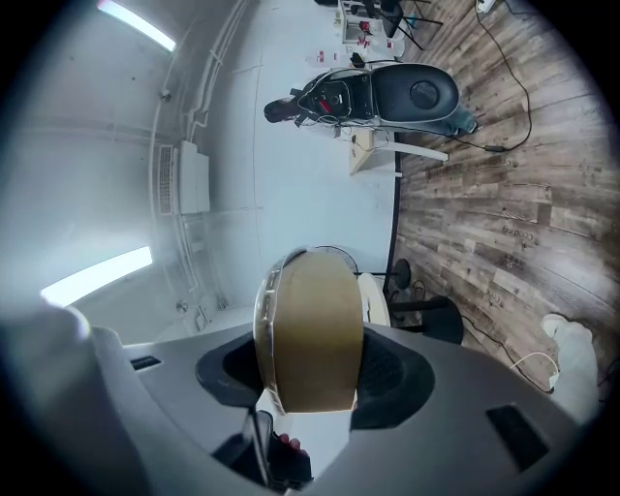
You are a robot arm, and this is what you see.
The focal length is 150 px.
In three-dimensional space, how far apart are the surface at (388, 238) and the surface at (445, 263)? 1.09 m
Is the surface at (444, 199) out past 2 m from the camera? no
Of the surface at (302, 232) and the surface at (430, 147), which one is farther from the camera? the surface at (302, 232)
